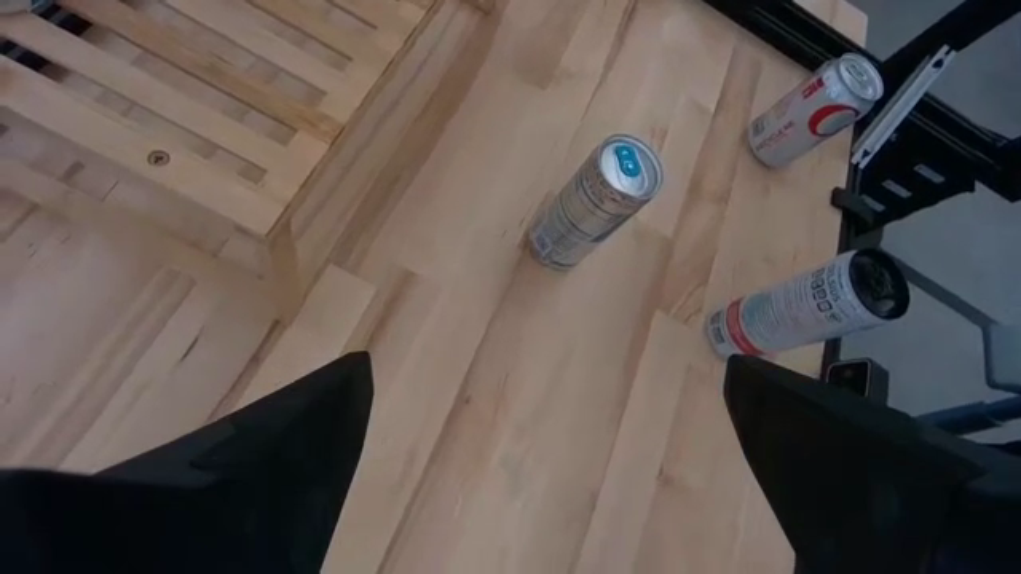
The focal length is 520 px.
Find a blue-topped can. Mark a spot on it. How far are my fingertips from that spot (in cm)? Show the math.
Where the fingertips would meet: at (562, 382), depth ≈ 11.0 cm
Blue-topped can: at (614, 184), depth ≈ 34.7 cm
Forward = object depth − fingertip depth = 34.7 − 11.0 = 23.7 cm
Right of the fingertips ≈ 5.8 cm
Down from the fingertips ≈ -9.2 cm
Total distance = √(forward² + right² + down²) = √(23.7² + 5.8² + (-9.2)²) = 26.1 cm
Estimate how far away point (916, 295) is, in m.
1.96
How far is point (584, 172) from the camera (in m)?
0.37
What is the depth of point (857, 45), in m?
0.71
